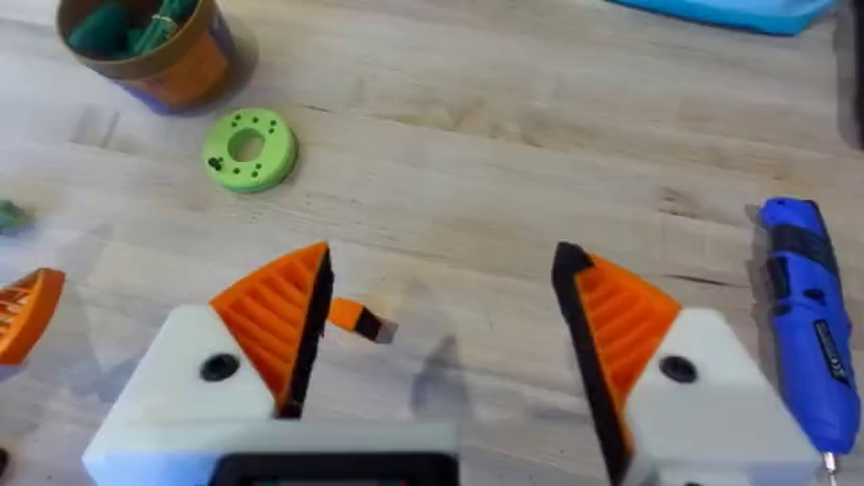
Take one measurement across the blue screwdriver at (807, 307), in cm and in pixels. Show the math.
True size ≈ 20.0 cm
Edge pixels: (795, 199), (824, 453)
Size in the image = √((824 - 795)² + (453 - 199)²) = 256 px
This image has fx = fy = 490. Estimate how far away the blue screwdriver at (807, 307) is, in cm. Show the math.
Depth = focal length · true size / size in the image = 490 · 20.0 / 256 = 38.3 cm
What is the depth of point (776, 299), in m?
0.409
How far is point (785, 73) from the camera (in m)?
0.498
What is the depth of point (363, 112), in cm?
51.4
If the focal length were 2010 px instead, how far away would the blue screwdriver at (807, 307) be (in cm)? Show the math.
Depth = focal length · true size / size in the image = 2010 · 20.0 / 256 = 157.0 cm
